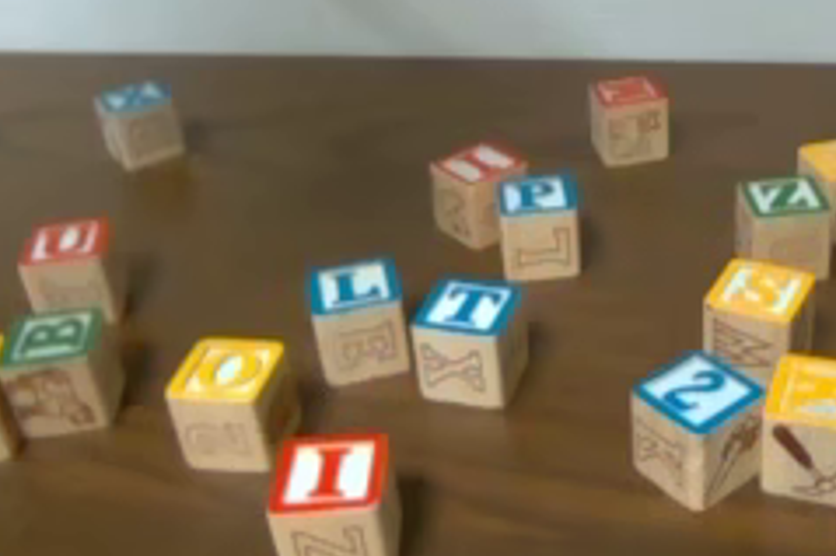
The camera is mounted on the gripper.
Seen from the camera, the J-marked block at (x=236, y=407) lies at a depth of thirty-four centimetres.
The breadth of the J-marked block at (x=236, y=407) is about four centimetres.
